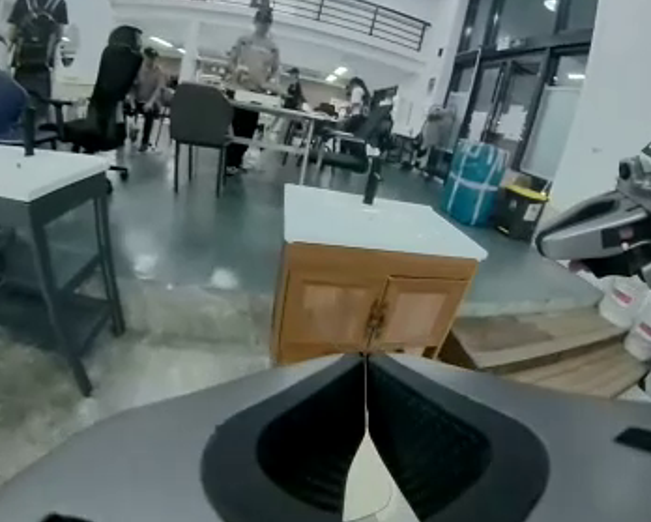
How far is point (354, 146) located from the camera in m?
2.159

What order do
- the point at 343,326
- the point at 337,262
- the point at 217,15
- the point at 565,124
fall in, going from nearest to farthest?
the point at 337,262 → the point at 343,326 → the point at 565,124 → the point at 217,15

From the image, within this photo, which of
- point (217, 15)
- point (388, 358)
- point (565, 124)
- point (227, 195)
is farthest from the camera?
point (217, 15)

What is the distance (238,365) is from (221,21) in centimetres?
615.5

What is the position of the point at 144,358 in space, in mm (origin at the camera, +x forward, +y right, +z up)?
(1107, -764, -425)

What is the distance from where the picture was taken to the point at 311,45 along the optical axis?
476.0 centimetres

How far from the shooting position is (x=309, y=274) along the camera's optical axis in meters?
0.716

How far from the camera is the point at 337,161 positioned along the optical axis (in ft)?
6.819

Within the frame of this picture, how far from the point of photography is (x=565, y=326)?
1.444 metres

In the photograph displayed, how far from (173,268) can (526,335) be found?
1843 mm

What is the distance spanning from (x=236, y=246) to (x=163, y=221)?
1.655ft

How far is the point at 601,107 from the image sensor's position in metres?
1.727

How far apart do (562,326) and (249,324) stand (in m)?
1.835

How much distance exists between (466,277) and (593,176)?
8.358ft

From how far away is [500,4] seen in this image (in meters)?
3.256

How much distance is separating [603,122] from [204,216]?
3.606 m

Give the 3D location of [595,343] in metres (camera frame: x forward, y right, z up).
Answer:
(1.334, 1.703, -0.607)

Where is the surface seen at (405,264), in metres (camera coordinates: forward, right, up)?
(0.744, 0.214, -0.013)

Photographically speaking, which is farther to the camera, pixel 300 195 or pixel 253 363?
pixel 253 363

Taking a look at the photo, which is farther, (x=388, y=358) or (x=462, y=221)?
(x=462, y=221)

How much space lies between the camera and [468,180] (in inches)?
103.26

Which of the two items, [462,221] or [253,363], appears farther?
[462,221]

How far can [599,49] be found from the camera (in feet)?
5.150
